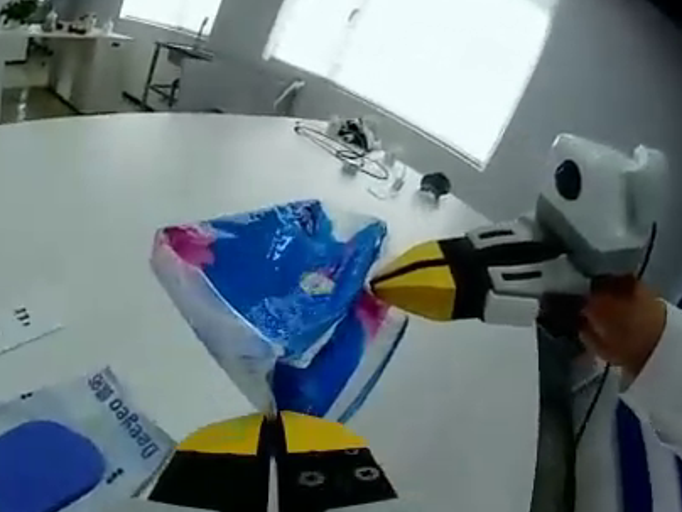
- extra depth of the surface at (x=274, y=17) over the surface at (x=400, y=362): 169 centimetres
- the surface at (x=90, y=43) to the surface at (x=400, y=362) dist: 325 centimetres
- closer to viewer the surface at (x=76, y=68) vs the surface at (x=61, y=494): the surface at (x=61, y=494)
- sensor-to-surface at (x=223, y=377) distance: 33 centimetres
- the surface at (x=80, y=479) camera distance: 17 centimetres
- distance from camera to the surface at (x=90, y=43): 202 centimetres
